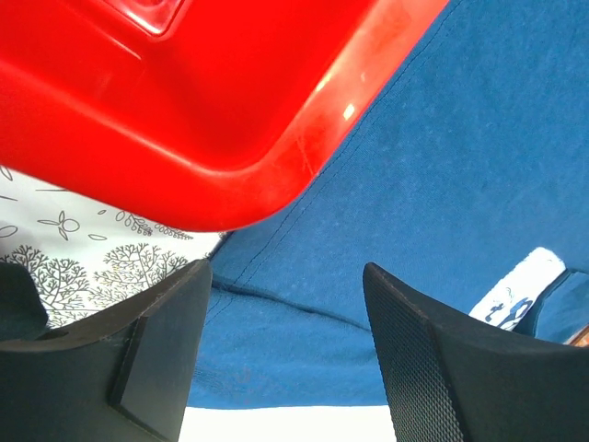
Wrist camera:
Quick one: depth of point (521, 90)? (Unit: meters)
0.195 meters
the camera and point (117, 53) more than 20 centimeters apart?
no
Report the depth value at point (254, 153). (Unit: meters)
0.062 meters
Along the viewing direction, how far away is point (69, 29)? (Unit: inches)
3.7 inches
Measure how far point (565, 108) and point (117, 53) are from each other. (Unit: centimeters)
25.1 centimeters
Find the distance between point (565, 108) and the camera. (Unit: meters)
0.220 meters
